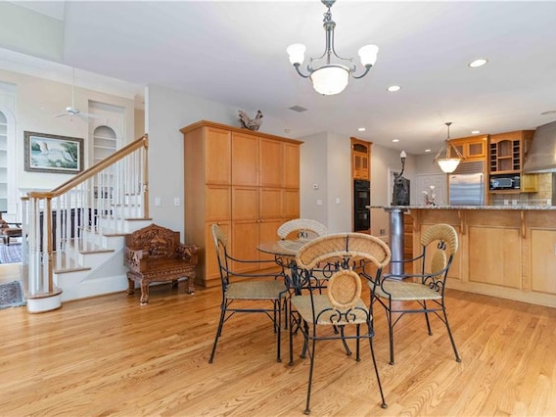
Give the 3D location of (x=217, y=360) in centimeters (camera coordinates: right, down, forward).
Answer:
(-42, 106, 213)

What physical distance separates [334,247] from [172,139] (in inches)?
131

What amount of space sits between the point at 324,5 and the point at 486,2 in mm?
1222

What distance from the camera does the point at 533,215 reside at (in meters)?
3.32

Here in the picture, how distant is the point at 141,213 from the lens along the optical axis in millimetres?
3973

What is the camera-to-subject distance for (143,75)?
3.72 metres

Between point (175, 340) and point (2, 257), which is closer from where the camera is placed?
point (175, 340)

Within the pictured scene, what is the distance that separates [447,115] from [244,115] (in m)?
3.50

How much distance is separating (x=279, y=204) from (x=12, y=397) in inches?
142

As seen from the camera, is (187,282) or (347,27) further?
(187,282)

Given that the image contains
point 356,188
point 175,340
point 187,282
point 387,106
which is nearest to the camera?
point 175,340

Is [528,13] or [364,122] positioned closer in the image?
[528,13]

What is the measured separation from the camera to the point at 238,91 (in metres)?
4.19

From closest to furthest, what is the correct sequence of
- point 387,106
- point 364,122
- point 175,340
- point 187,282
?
point 175,340 < point 187,282 < point 387,106 < point 364,122

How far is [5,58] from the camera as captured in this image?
21.2ft

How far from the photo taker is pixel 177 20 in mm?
2580

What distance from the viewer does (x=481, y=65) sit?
3.40 meters

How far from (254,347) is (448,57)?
339 cm

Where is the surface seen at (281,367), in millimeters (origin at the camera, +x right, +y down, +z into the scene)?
(22, 1059, 2047)

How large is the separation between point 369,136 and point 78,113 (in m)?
6.23

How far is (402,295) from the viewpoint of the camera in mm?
2116

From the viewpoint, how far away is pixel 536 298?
3.34 m

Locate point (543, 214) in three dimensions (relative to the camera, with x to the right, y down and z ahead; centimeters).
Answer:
(280, 7, 327)
